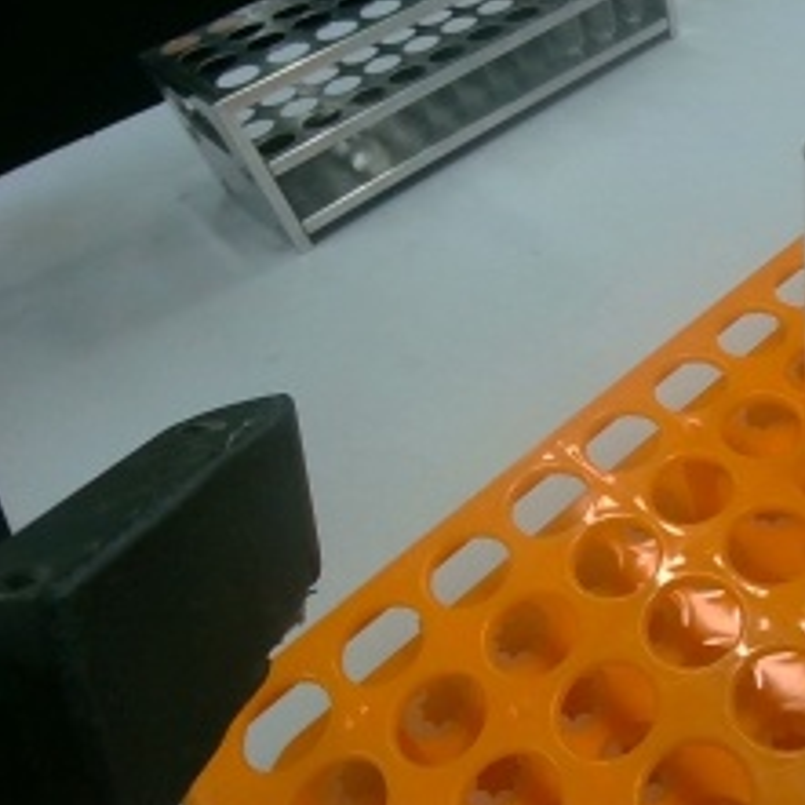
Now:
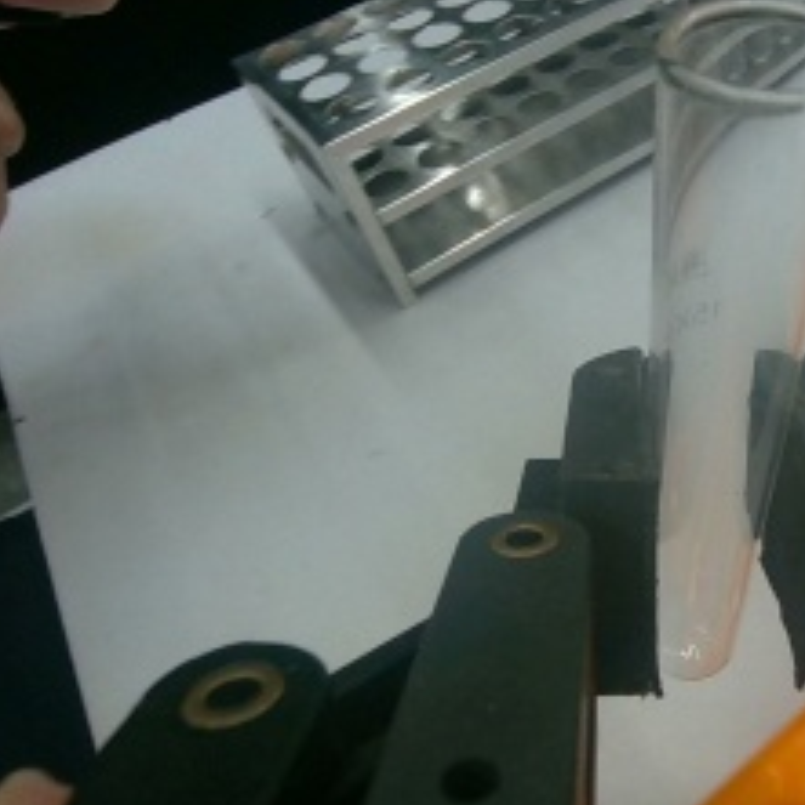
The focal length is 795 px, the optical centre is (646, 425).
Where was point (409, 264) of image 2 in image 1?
[302, 213]
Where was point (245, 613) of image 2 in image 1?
hidden
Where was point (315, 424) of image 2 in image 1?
[223, 345]
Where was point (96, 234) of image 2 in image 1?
[26, 230]
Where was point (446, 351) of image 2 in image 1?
[336, 280]
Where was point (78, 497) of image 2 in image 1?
[14, 423]
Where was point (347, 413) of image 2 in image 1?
[251, 334]
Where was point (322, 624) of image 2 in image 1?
hidden
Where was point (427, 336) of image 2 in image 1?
[320, 272]
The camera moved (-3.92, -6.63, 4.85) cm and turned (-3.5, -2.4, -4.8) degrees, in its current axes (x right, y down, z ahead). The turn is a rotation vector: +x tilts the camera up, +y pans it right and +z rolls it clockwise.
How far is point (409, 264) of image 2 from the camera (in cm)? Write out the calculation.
In image 1: (302, 213)
Lens distortion: small
With the camera's turn undone = (302, 213) rotated by (3.5, 2.4, 4.8) degrees = (356, 137)
Disparity in y = 137 − 264 = -127 px
Pixels from centre = 137 − 425 = -288 px
Depth = (focal length × move down − pixels from centre × move ahead) ÷ disparity = (795 × (-6.63) − (-288) × 4.85) ÷ (-127) = (-5270.85 − (-1396.8)) ÷ (-127) = -3874.05 ÷ (-127) = 30.5 cm
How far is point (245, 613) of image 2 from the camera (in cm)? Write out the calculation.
In image 1: hidden, so can't triangulate
Depth ≈ 23.5 cm
